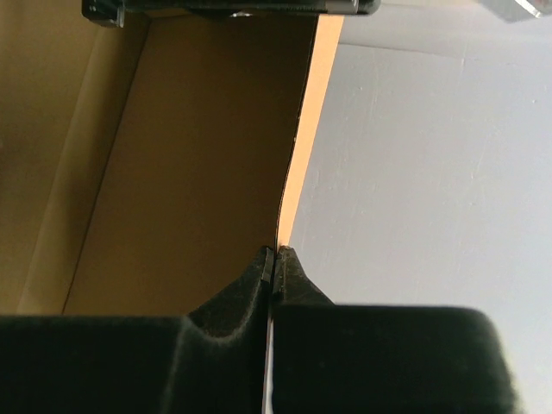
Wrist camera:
[request] Quick one: depth of the spot at (x=417, y=176)?
1. 29.5 centimeters
2. 56.9 centimeters
[reply] 2
[request] Verify: the spot at (x=11, y=391) has smaller depth from the camera than the spot at (x=105, y=221).
1. Yes
2. No
[reply] 1
[request] Is the distance from the camera to the spot at (x=70, y=288) greater than the distance to the spot at (x=358, y=97)?
1. Yes
2. No
[reply] 2
[request] How far back from the lens is the spot at (x=176, y=266)?
1. 11.7 centimeters
2. 26.8 centimeters
3. 40.7 centimeters
4. 17.7 centimeters
[reply] 4
[request] depth of the spot at (x=91, y=254)
1. 9.4 centimeters
2. 40.7 centimeters
3. 4.5 centimeters
4. 19.6 centimeters
[reply] 4
[request] If you stretched a string from the spot at (x=417, y=176) straight to the spot at (x=176, y=266), how long would it be?
1. 47.9 centimeters
2. 91.4 centimeters
3. 13.2 centimeters
4. 25.1 centimeters
[reply] 1
